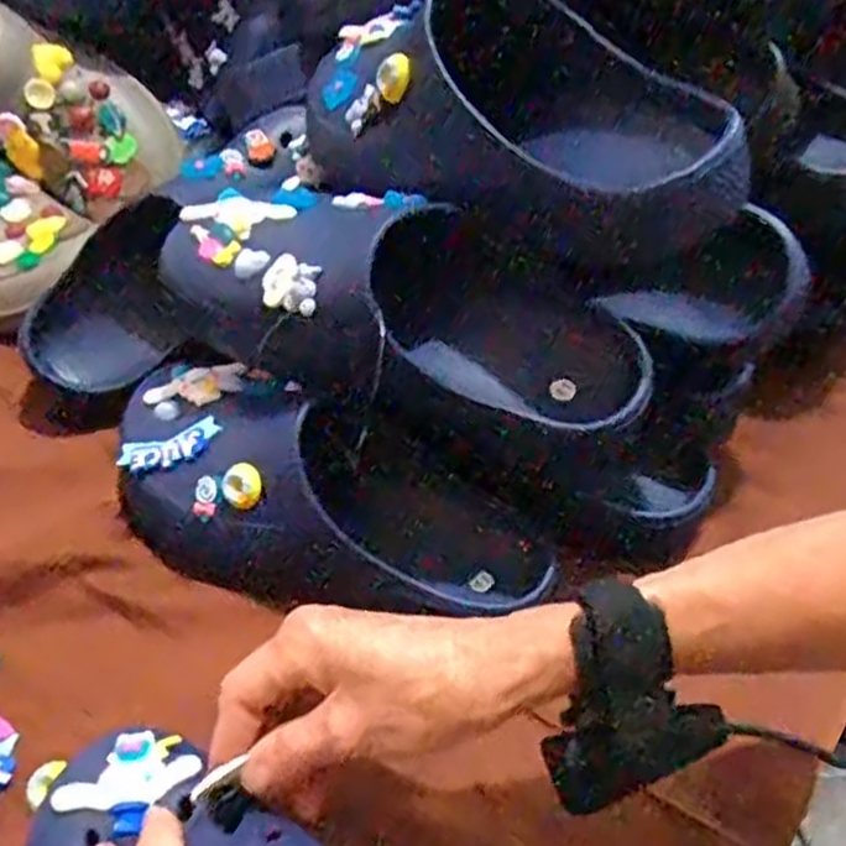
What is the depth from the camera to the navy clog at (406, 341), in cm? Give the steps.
Edge pixels: (163, 241), (652, 393)
Real span parallel to the image plane ≈ 27.5 cm
Span in pixels = √((652 − 163)² + (393 − 241)²) = 512 px
Focal length ≈ 860 px
Depth = focal length × real span ÷ span in pixels = 860 × 27.5 ÷ 512 = 46.2 cm
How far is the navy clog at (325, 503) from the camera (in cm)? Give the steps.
Edge pixels: (120, 430), (554, 584)
Real span parallel to the image plane ≈ 25.5 cm
Span in pixels = √((554 − 120)² + (584 − 430)²) = 461 px
Depth = focal length × real span ÷ span in pixels = 860 × 25.5 ÷ 461 = 47.6 cm
